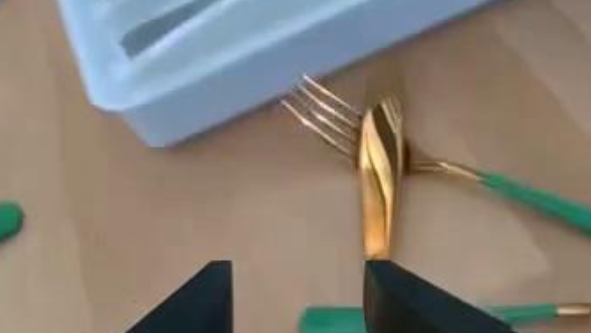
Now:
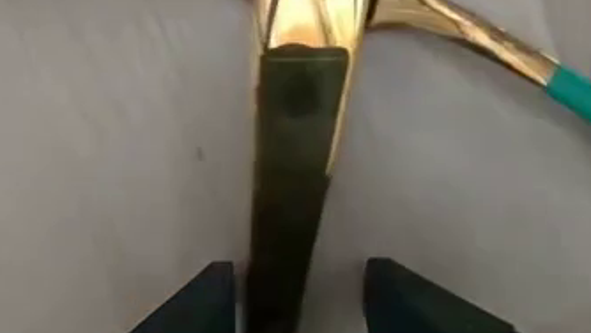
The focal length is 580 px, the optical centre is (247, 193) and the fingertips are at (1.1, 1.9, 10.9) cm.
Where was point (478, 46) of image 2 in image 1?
[451, 171]
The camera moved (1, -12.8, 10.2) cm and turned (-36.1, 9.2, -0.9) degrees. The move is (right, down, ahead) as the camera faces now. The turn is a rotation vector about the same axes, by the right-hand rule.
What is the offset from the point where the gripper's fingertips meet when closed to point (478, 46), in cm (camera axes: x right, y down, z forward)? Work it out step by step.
Match in image 1: (451, 171)
Lens distortion: small
With the camera's turn undone = (451, 171) rotated by (36.1, -9.2, 0.9) degrees = (391, -249)
Shift in y = -249 - 46 = -295 px
Pixels from centre = -249 - 193 = -442 px
Depth = (focal length * move down - pixels from centre * move ahead) / shift = (580 * (-12.8) - (-442) * 10.2) / (-295) = (-7424 - (-4508.4)) / (-295) = -2915.6 / (-295) = 9.9 cm
Right of the camera = (x - centre x) * depth / focal length = (478 - 247) * 9.9 / 580 = 3.9 cm
Down from the camera = (y - centre y) * depth / focal length = (46 - 193) * 9.9 / 580 = -2.5 cm
Offset = (right, down, depth) - fingertips = (3.9, -2.5, 9.9) - (1.1, 1.9, 10.9) = (2.8, -4.4, -1.0) cm
Between the fingers? no
